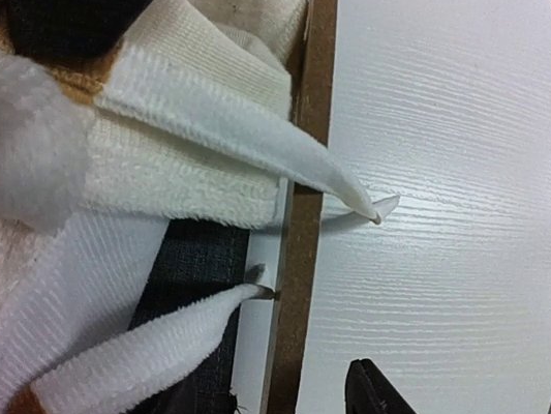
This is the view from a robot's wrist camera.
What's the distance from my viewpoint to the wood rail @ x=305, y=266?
9.5 cm.

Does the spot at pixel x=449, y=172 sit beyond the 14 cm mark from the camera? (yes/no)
Yes.

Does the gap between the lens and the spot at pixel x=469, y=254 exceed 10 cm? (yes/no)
Yes.

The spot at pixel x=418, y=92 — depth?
21.5 cm.

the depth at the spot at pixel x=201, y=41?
7.6 cm.

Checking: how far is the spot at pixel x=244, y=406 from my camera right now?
19.2 cm.

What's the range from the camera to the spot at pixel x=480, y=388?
19.7 cm.

